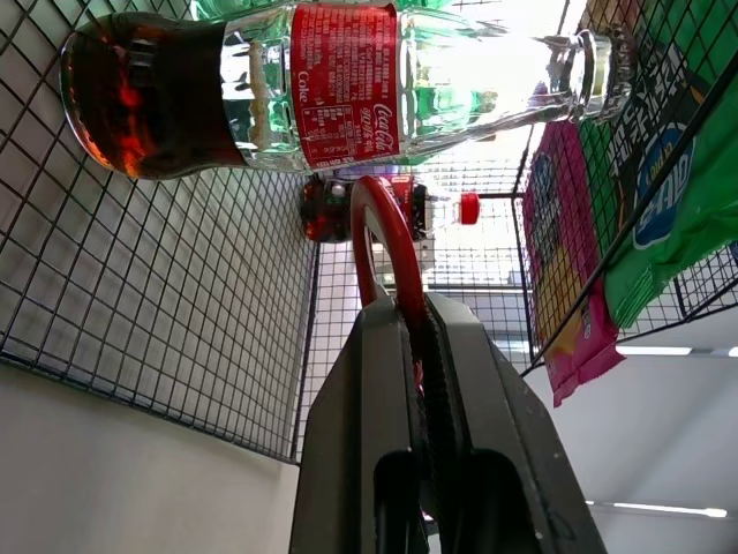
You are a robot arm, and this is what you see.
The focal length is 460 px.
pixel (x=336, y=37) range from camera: 128 mm
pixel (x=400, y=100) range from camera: 133 mm
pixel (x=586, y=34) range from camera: 137 mm
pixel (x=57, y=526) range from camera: 141 mm
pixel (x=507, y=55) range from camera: 135 mm
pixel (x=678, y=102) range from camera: 171 mm
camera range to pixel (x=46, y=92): 139 mm
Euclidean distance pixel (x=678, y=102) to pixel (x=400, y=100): 115 mm
